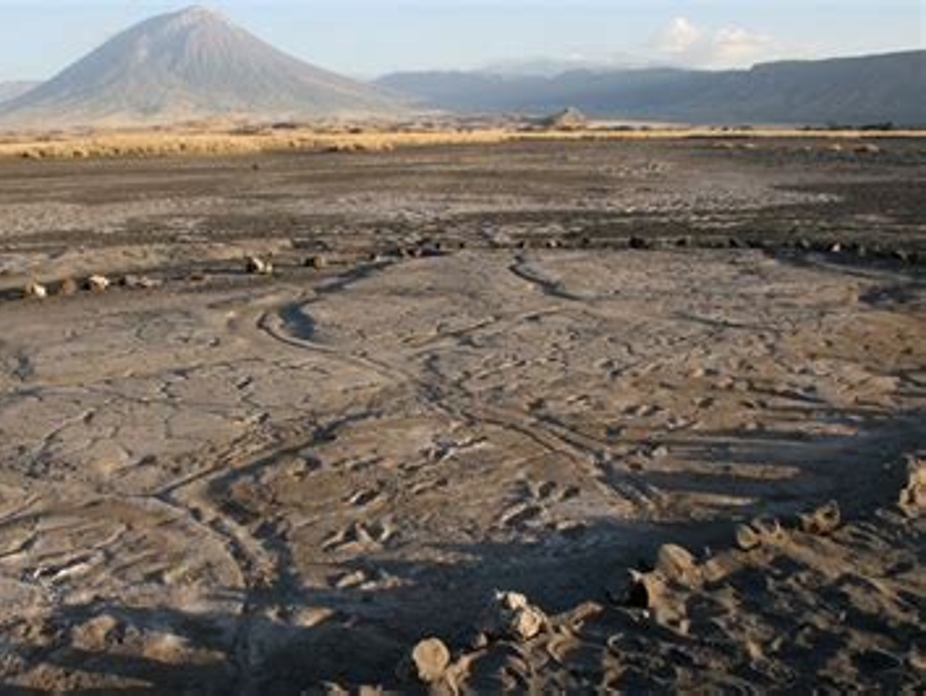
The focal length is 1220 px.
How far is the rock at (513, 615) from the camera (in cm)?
453.1
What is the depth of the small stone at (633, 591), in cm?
478.5
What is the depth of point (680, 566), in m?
5.062
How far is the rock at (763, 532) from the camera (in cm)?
539.1
